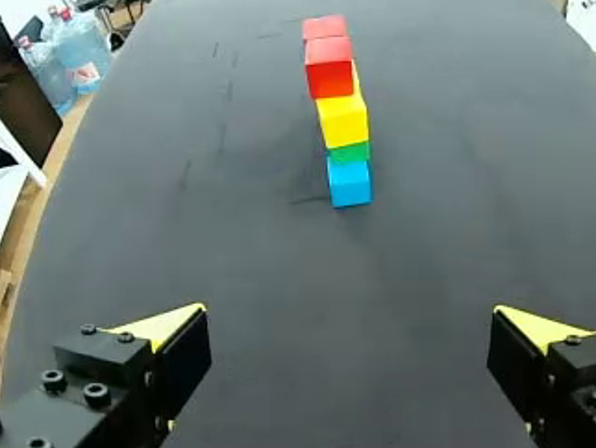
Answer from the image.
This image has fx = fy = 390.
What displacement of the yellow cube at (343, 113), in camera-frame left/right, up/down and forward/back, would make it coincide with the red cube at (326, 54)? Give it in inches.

Left 0.4 inches, up 1.5 inches, back 0.3 inches

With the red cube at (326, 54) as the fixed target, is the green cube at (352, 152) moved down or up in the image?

Up

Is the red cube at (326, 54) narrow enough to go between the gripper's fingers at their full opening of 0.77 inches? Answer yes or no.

No

